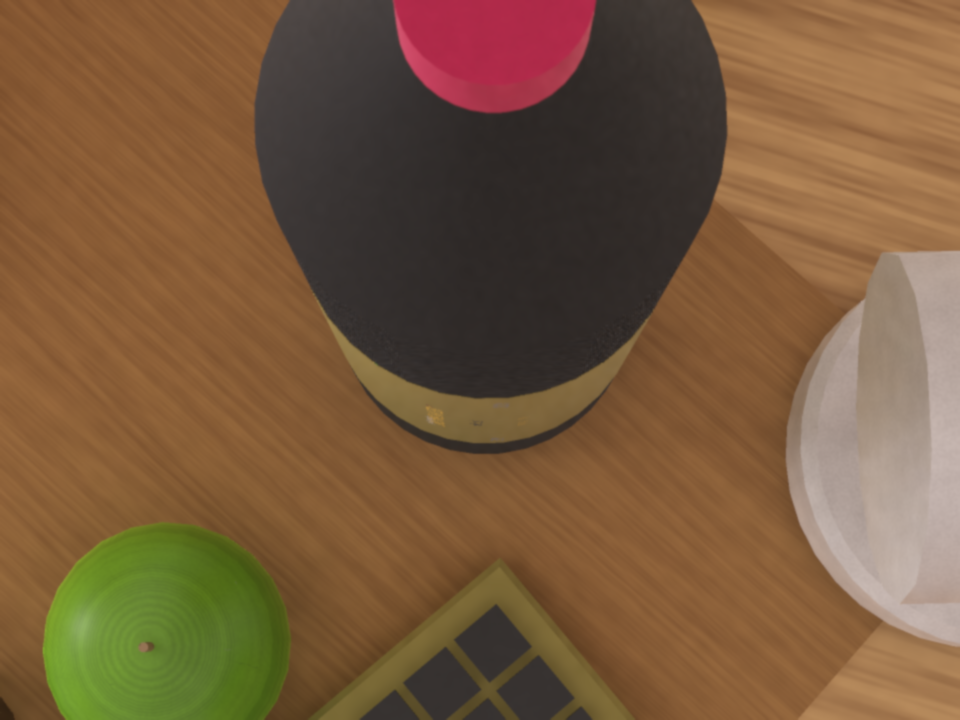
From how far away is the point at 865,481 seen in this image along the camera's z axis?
521 millimetres

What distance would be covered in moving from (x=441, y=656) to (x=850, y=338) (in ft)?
0.485

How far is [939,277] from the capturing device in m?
0.465

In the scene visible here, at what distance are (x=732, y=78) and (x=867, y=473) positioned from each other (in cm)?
14.9

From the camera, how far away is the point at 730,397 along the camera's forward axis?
596mm

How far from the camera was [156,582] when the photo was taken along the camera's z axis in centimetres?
52.9

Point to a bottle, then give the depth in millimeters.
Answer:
[489,194], 326 millimeters

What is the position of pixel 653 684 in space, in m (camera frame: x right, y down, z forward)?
(0.051, 0.096, 0.585)

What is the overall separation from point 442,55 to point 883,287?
9.11 inches

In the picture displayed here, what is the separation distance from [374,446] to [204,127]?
111 mm

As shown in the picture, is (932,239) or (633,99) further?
(932,239)

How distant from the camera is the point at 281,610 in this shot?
55.0 centimetres

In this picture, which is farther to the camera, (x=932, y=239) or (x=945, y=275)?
(x=932, y=239)

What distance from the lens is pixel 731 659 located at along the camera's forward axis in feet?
1.921

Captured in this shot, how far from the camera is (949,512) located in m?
0.449

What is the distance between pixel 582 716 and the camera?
567 mm

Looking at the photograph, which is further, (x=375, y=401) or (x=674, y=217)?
(x=375, y=401)

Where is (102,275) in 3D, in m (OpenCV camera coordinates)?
(-0.114, -0.026, 0.600)
